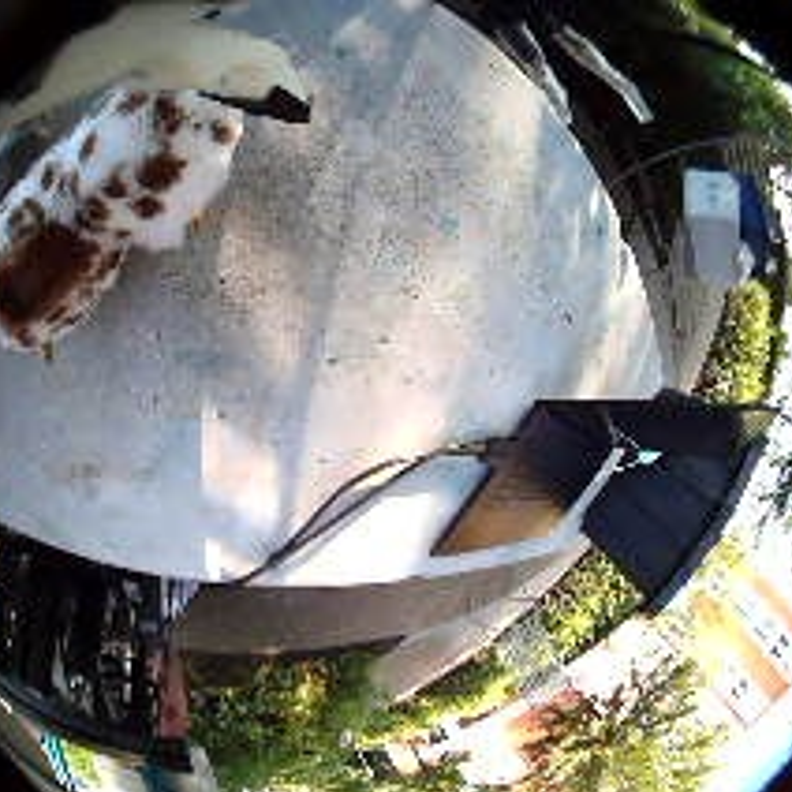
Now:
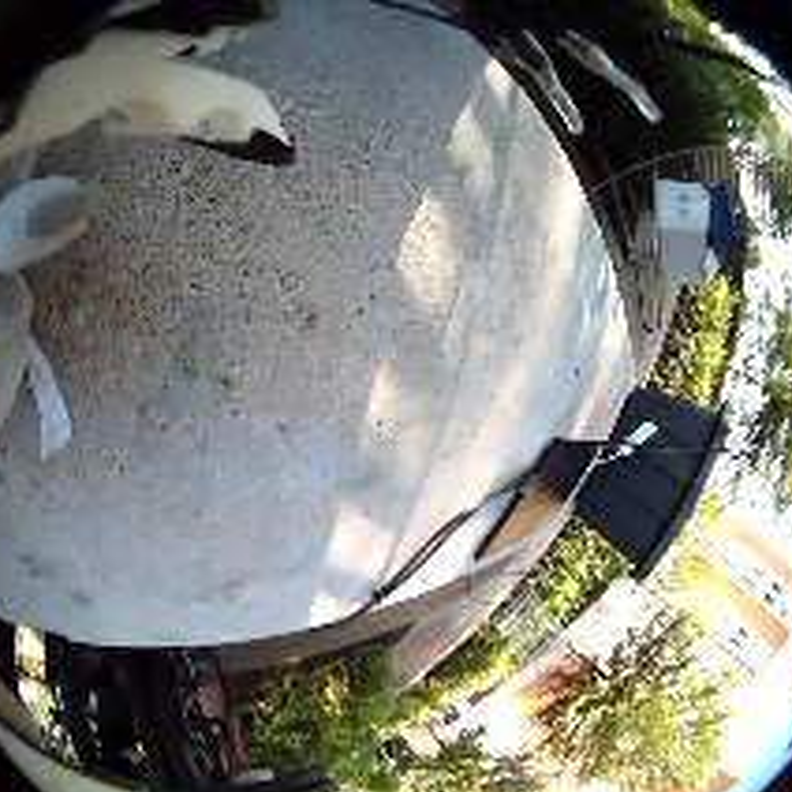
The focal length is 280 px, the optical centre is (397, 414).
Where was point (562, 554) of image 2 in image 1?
[575, 587]
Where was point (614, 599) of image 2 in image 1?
[623, 639]
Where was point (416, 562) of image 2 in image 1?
[323, 518]
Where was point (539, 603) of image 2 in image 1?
[544, 634]
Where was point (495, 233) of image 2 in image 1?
[396, 99]
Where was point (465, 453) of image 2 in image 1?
[379, 370]
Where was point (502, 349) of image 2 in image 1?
[424, 230]
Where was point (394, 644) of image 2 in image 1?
[382, 653]
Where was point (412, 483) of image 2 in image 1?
[294, 389]
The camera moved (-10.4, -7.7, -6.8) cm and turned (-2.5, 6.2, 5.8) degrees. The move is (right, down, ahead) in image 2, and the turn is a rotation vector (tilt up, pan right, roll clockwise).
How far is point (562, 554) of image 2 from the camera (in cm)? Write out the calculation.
Match in image 1: (575, 587)
Lens distortion: too large to triangulate
Depth ≈ 362.1 cm
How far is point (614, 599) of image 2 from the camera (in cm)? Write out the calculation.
Match in image 1: (623, 639)
Lens distortion: too large to triangulate
Depth ≈ 346.0 cm
